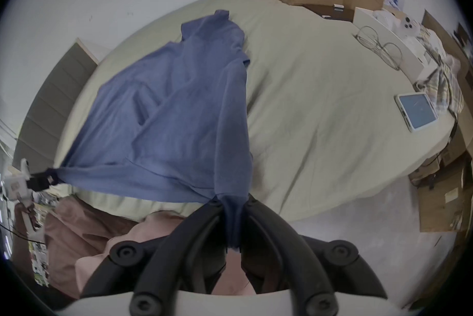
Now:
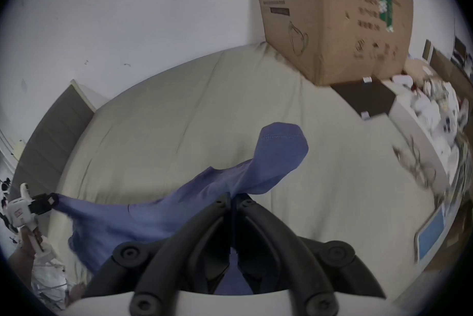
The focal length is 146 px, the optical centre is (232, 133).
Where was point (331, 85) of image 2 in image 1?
[303, 5]
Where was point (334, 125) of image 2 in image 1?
[296, 18]
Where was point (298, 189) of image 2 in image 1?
[259, 41]
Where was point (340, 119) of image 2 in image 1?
[303, 16]
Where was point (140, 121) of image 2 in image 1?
[144, 43]
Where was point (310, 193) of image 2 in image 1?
[268, 42]
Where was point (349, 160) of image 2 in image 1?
[305, 31]
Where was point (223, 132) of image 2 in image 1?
hidden
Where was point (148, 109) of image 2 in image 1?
[151, 35]
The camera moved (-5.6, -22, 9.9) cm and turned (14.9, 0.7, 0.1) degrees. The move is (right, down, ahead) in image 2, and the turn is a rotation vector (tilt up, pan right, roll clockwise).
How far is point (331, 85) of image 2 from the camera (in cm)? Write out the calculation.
In image 1: (303, 5)
Lens distortion: too large to triangulate
Depth by eye: about 37.5 cm
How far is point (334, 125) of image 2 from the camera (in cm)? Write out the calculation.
In image 1: (296, 18)
Lens distortion: too large to triangulate
Depth by eye: about 28.2 cm
